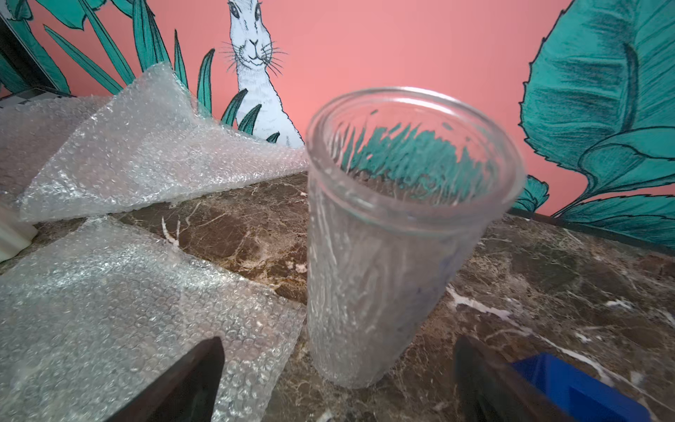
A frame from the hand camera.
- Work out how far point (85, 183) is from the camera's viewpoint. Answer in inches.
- Depth: 10.4 inches.
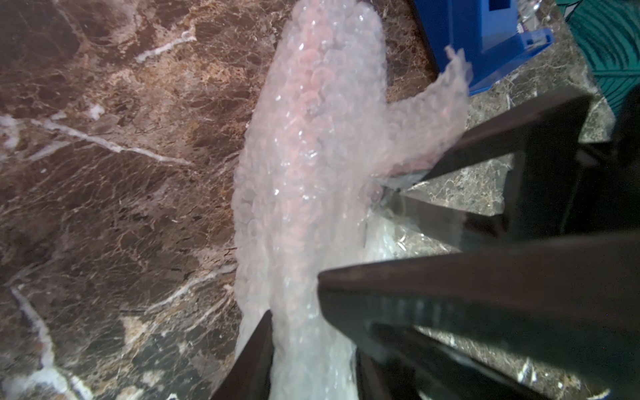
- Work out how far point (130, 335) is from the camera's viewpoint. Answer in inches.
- Depth: 5.0 inches.
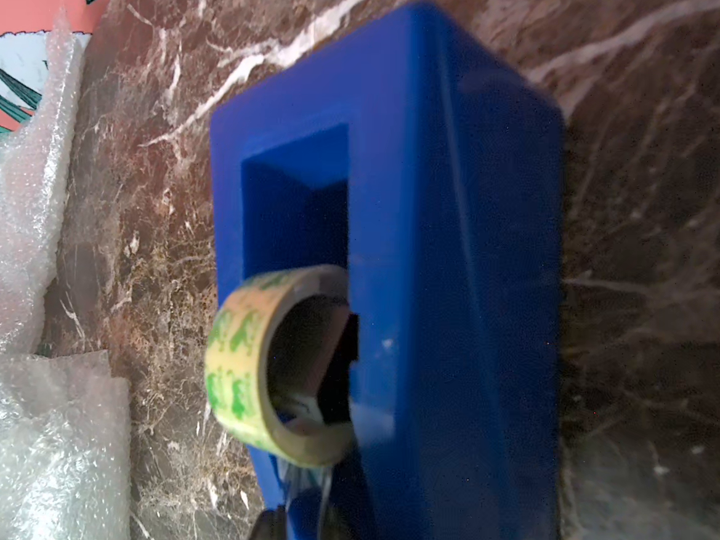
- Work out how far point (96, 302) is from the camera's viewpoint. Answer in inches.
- Depth: 12.6 inches.
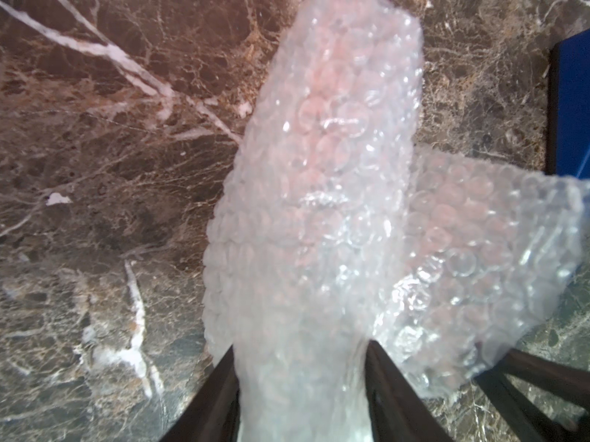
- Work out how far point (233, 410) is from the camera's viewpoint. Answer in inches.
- Depth: 3.2 inches.
